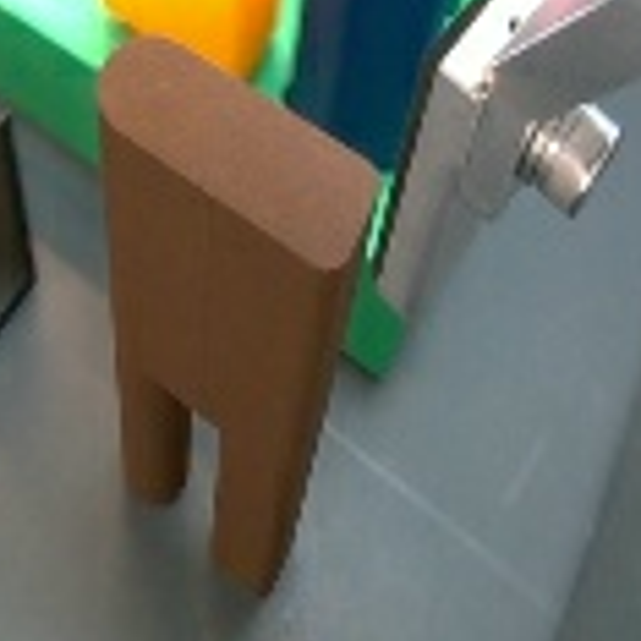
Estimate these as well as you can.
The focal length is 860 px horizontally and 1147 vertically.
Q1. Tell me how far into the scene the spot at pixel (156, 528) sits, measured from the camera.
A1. 299 mm

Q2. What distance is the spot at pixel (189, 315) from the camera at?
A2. 204 mm

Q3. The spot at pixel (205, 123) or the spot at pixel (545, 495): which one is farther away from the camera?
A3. The spot at pixel (545, 495)

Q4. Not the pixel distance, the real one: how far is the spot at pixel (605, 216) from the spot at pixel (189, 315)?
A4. 234 mm

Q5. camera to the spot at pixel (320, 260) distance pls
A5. 168 mm

